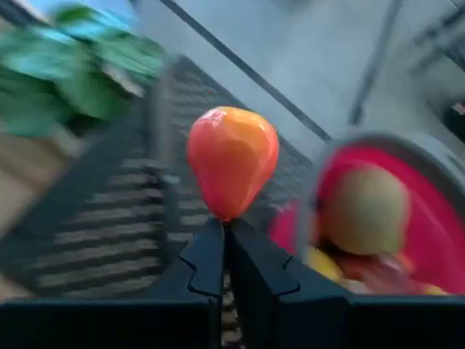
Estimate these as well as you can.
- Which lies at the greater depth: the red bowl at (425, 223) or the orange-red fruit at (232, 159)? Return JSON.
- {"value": "red bowl"}
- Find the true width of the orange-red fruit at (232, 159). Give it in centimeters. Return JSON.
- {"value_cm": 3.0}
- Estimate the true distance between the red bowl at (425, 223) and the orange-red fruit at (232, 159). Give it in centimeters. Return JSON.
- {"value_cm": 23.5}
